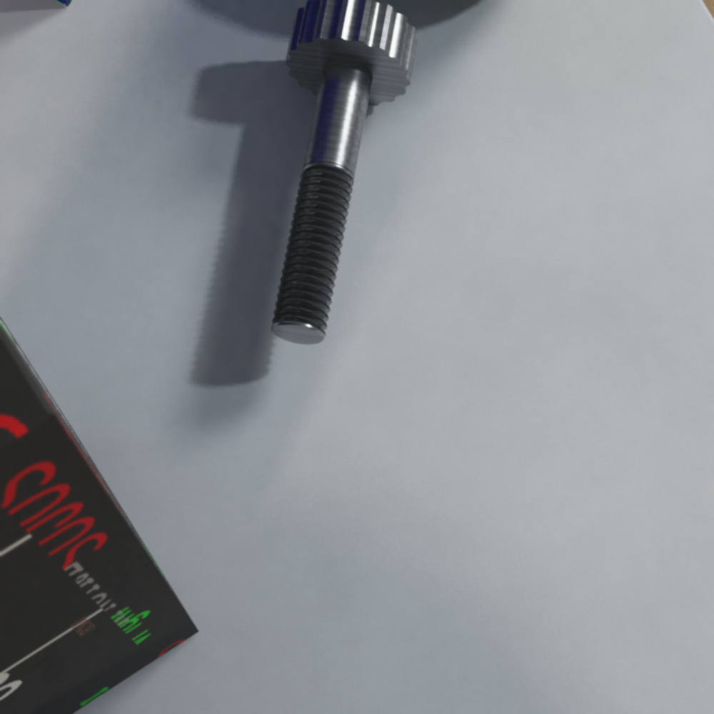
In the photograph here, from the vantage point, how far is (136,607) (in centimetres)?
32.9

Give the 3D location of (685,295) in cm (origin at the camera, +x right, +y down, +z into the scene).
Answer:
(9.9, -1.9, 42.8)

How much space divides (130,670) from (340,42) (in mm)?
188

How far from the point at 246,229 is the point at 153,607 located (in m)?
0.138

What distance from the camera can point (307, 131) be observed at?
1.465ft

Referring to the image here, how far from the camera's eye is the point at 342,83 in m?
0.422

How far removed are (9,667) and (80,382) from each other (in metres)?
0.126

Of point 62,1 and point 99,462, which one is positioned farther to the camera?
point 62,1

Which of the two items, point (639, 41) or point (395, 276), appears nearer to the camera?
point (395, 276)

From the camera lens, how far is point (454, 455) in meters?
0.411

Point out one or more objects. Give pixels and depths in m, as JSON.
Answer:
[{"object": "bolt", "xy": [345, 80], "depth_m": 0.422}]

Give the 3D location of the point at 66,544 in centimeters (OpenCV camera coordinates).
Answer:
(-5.3, 3.4, 26.0)

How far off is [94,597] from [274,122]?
0.639 feet

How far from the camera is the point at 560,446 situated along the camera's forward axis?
41.2cm

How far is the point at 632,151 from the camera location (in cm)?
44.4

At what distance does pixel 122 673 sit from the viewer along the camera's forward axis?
38.0 cm

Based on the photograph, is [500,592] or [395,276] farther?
[395,276]

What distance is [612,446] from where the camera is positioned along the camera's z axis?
0.412 m
